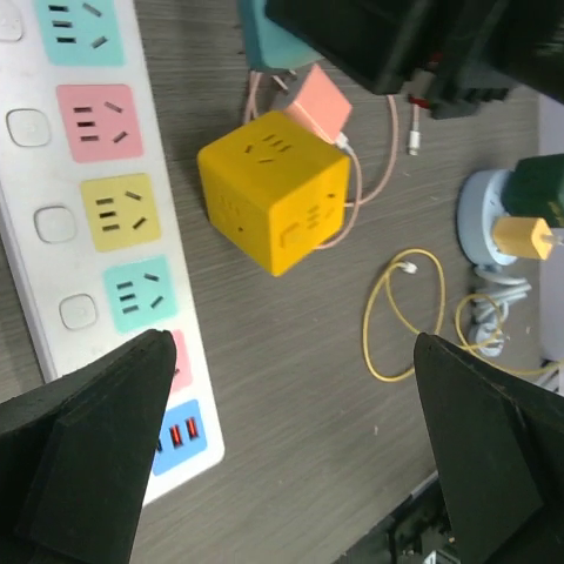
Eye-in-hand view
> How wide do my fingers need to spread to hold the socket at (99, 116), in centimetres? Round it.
3 centimetres
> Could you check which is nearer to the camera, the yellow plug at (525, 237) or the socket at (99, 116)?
The socket
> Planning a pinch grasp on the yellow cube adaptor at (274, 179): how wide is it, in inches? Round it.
3 inches
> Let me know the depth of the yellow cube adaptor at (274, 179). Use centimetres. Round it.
23 centimetres
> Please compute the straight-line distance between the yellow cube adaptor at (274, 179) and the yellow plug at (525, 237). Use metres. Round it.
0.30 metres
